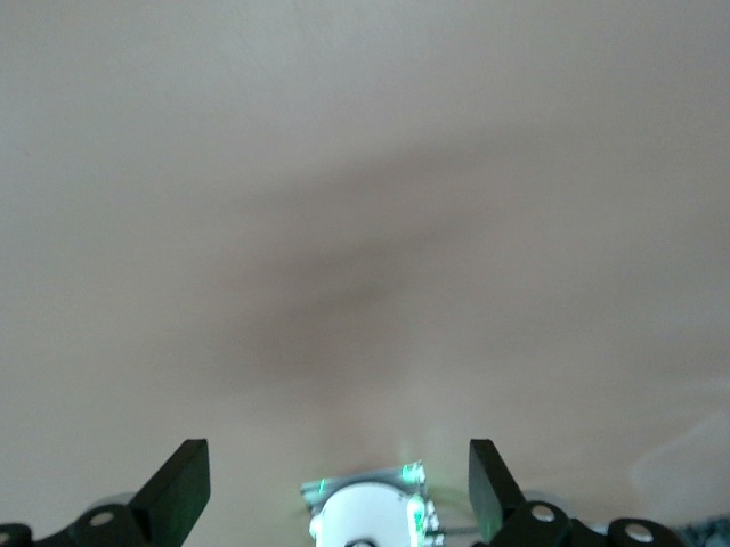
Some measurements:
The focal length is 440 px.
Question: If you stretched a string from the point at (187,481) straight to the point at (257,241), how long would it be, in cm? Digits only.
Answer: 40.5

Question: how far away is the point at (19,519) from the point at (594,457)
Measure in cm. Digits only.
Answer: 91.5

Question: Where along the depth axis is the point at (427,198), counting from the camera, in cm? Digits only.
Answer: 50.3

Question: distance from camera to the point at (187,481), in cm? Digits only.
Answer: 13.2

Question: Please identify which of the point at (110,173) and the point at (594,457) is nearest the camera.
Answer: point at (110,173)

Question: Give the 3D distance separating the point at (684,162) and the point at (427,198). Measure in cm. Digits only.
Answer: 29.6

Question: Report the depth value at the point at (19,519). Measure in cm. Digits only.
Answer: 69.7

Question: Tell me how far into the scene the point at (257,241) sits, measured from the camera. Measure in cm. Digits only.
Answer: 51.6

